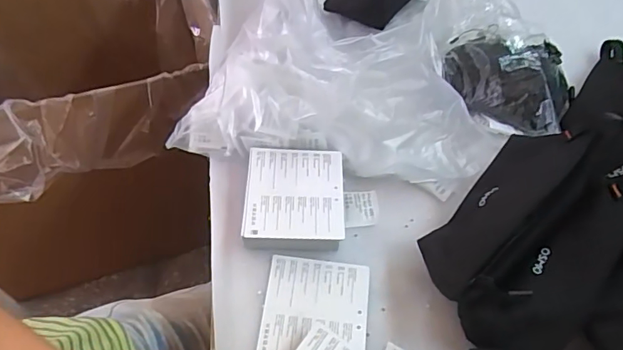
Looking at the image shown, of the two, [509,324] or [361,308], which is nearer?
[509,324]

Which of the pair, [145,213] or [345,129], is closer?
[345,129]

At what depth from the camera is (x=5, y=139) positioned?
2.399ft

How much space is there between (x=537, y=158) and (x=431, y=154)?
0.092m

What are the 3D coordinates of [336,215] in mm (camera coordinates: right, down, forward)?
(23, 37, 443)

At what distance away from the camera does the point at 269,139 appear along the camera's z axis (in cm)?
47.6

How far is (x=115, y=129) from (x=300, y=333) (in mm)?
581

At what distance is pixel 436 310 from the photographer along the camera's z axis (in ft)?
1.383

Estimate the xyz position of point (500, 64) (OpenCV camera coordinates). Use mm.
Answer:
(200, -117, 503)

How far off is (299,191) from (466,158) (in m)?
0.166

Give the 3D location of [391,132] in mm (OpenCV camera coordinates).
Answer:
(72, -38, 431)

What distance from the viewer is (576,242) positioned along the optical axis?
400 millimetres

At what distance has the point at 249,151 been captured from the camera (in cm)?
48.5

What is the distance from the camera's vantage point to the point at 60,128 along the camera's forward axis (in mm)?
761

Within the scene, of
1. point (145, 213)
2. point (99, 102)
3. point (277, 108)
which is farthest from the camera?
point (145, 213)

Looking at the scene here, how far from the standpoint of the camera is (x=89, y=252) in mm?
1237

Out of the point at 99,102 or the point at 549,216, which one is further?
the point at 99,102

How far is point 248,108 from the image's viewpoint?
1.562 feet

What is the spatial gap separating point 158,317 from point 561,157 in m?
0.404

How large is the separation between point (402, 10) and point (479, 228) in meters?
0.338

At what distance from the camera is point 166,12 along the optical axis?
3.697ft

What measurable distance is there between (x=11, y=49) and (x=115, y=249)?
0.535m

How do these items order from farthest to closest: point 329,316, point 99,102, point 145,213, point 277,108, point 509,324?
point 145,213, point 99,102, point 277,108, point 329,316, point 509,324
